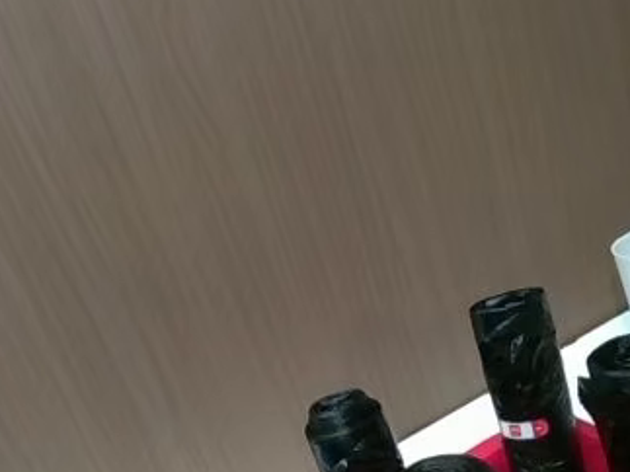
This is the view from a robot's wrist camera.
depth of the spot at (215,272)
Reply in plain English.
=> The z-distance from the camera to the spot at (215,272) is 0.560 meters.
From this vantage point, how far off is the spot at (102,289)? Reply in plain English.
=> The camera is separated from the spot at (102,289) by 0.531 meters.
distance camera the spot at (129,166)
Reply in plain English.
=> From the viewpoint of this photo, the spot at (129,166) is 0.528 meters away.
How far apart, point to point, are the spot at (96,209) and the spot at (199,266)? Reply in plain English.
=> The estimated distance from the spot at (199,266) to the spot at (96,209) is 0.081 meters.
